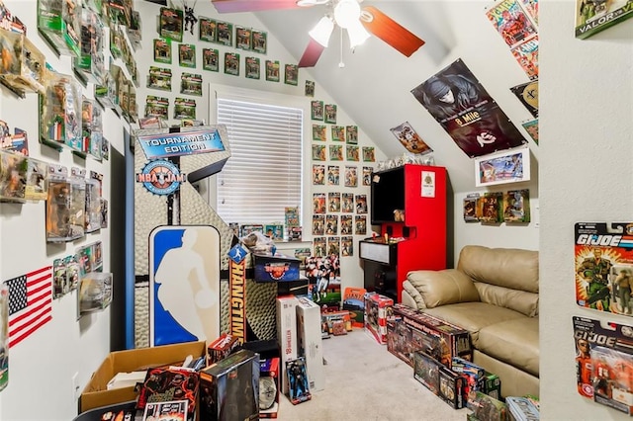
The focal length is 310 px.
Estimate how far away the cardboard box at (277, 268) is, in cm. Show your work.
Edges: (253, 268), (299, 268)
Actual size: about 32.0 cm
Size in the image = 299 - 253 = 46 px
Depth = focal length * actual size / size in the image = 310 * 32.0 / 46 = 215.7 cm
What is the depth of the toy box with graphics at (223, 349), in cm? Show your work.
Edges: (207, 360), (237, 338)
Actual size: about 22.4 cm
Size in the image = sqrt((237 - 207)^2 + (360 - 338)^2) = 37 px
Depth = focal length * actual size / size in the image = 310 * 22.4 / 37 = 187.7 cm
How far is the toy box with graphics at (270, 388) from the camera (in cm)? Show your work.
Edges: (270, 358), (268, 419)
Actual size: about 37.4 cm
Size in the image = sqrt((270 - 268)^2 + (419 - 358)^2) = 61 px
Depth = focal length * actual size / size in the image = 310 * 37.4 / 61 = 190.1 cm
